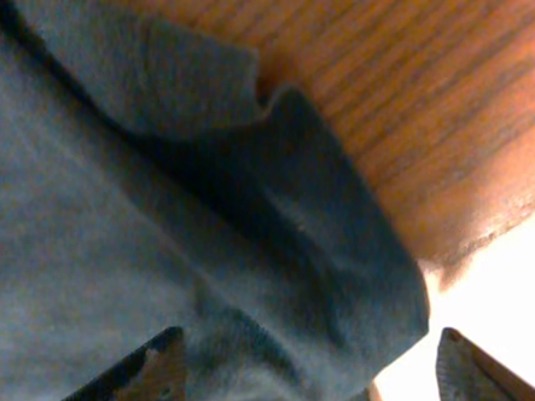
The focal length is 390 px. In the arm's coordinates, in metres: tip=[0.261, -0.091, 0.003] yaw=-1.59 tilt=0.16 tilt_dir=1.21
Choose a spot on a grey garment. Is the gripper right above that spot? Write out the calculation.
Grey garment: pixel (133, 219)
Spot straight below the gripper: (316, 328)
Error right in the picture ≈ -0.052 m
Error up in the picture ≈ 0.027 m
Picture right, in the arm's axes = (cos(yaw), sin(yaw)) = (cos(-1.59), sin(-1.59)) = (-0.019, -1.000)
Picture up, in the arm's axes = (-sin(yaw), cos(yaw)) = (1.000, -0.019)
Move = error right · picture right + error up · picture up = -0.052 · (-0.019, -1.000) + 0.027 · (1.000, -0.019) = (0.028, 0.051) m
Goal = tip + move = (0.261, -0.091) + (0.028, 0.051) = (0.289, -0.040) m
Length of the move = √(0.028² + 0.051²) = 0.058 m
Lined up (within 0.02 m)? 0.058 ≥ 0.02, so no
